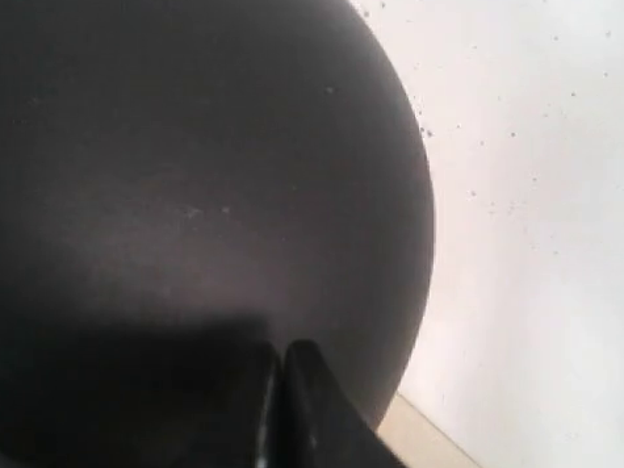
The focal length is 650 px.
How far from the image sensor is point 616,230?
499mm

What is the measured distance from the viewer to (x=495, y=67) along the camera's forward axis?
551 mm

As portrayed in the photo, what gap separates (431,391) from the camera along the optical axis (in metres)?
0.736

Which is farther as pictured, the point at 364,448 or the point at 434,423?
the point at 434,423

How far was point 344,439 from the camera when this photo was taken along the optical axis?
0.084 m

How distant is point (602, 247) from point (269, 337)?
1.494ft

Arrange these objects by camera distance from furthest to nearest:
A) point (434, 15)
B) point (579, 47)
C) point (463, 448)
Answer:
point (463, 448) > point (434, 15) > point (579, 47)

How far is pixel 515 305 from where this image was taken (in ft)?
1.973

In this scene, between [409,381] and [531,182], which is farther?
[409,381]

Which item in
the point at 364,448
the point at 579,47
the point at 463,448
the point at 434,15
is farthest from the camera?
the point at 463,448

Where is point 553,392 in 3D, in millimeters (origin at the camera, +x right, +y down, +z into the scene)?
(213, 139, 590)

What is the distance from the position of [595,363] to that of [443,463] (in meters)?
0.229

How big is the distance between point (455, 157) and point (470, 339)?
18.6 centimetres

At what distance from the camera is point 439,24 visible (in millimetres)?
589

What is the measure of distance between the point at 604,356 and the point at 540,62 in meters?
0.240

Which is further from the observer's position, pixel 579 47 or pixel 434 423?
pixel 434 423

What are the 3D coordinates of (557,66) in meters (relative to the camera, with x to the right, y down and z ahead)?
(0.187, -0.128, 0.504)

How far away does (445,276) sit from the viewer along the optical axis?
668 mm

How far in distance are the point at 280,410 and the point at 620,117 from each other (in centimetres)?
45.0

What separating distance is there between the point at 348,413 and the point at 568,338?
0.519m

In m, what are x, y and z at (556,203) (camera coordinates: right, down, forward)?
(0.198, -0.025, 0.537)

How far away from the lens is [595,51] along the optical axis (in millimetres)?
476

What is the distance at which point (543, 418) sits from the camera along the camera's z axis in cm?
60.8
